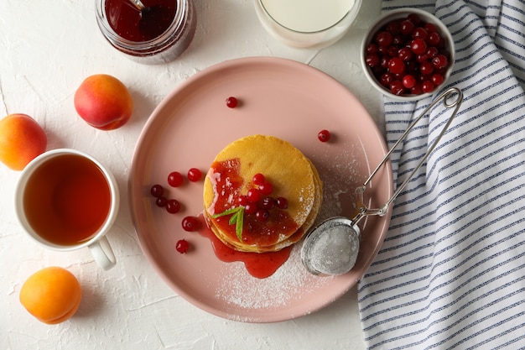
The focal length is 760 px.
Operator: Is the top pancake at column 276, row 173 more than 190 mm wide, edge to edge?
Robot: Nope
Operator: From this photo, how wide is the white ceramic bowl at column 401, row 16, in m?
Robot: 0.077 m
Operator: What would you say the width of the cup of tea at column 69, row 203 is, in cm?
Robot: 8.3 cm
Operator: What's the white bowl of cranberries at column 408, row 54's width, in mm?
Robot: 77 mm
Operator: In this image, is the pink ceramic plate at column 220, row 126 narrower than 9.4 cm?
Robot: Nope
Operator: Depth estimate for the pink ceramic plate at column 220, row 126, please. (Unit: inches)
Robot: 25.6 in
